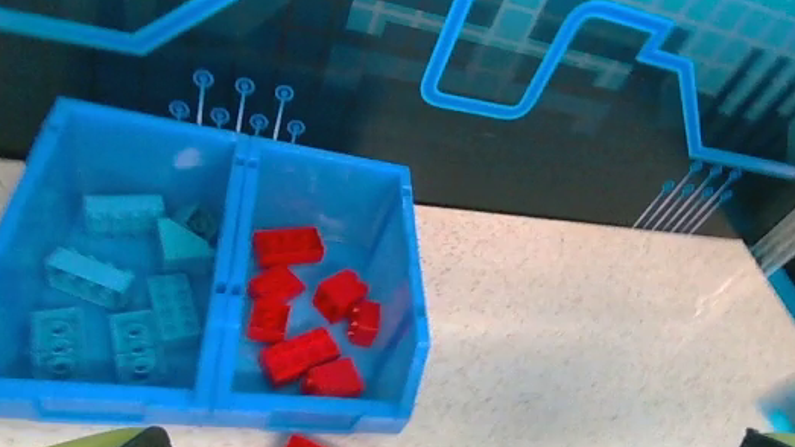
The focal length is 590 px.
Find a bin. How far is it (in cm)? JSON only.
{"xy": [142, 394], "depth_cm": 41.0}
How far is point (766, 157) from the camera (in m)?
0.801
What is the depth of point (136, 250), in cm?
53.9
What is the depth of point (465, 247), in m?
0.710
